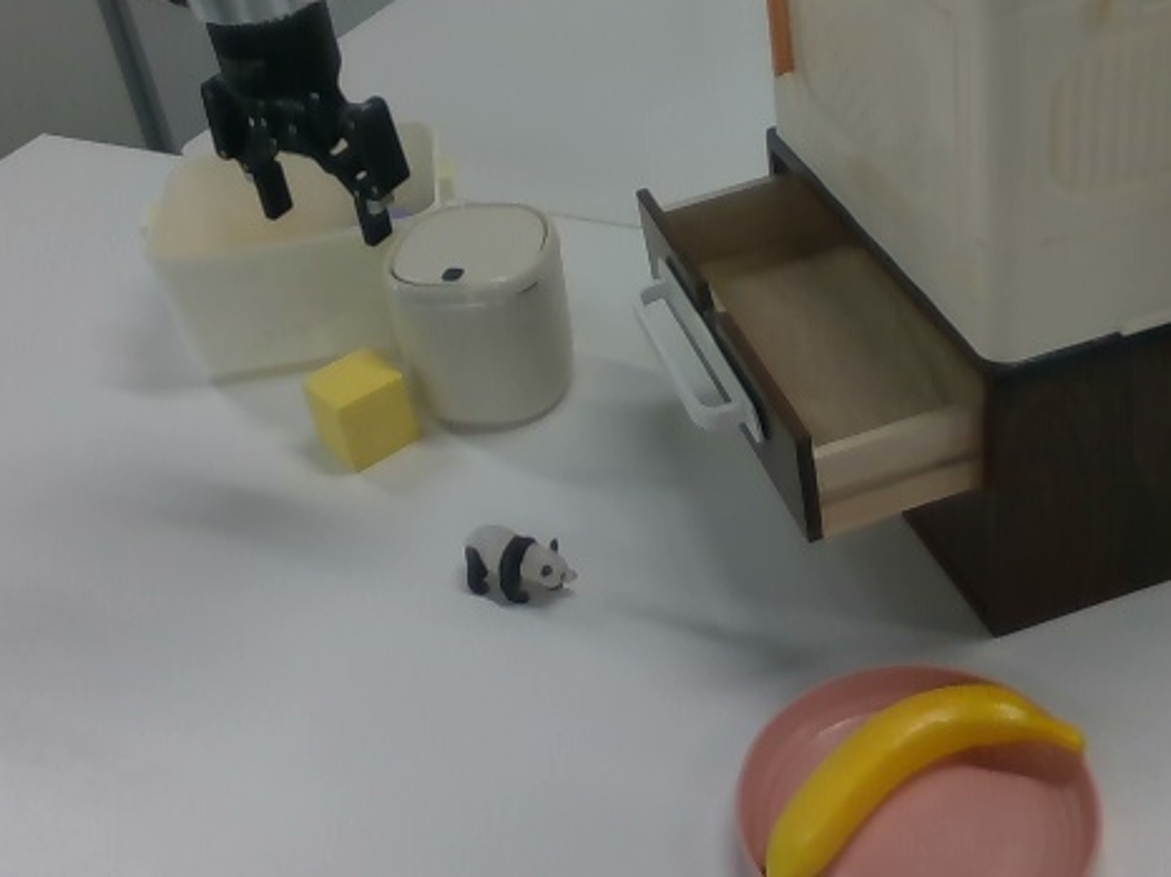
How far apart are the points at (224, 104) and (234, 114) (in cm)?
1.5
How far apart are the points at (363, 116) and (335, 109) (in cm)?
2.5
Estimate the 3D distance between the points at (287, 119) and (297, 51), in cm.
6.1
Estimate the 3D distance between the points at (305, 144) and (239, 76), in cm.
6.1
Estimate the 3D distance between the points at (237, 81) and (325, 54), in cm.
5.7
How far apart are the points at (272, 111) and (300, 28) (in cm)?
7.7
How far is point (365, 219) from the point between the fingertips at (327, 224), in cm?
5.5
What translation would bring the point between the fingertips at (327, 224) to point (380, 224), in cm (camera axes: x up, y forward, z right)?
-0.2, -4.1, 4.3
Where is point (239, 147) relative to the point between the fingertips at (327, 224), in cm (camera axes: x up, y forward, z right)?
5.3, -0.3, -5.9
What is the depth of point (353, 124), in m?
0.946
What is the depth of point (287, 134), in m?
0.977
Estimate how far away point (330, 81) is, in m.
0.960
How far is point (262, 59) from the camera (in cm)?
92.9
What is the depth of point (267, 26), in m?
0.939
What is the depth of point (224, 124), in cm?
102.2
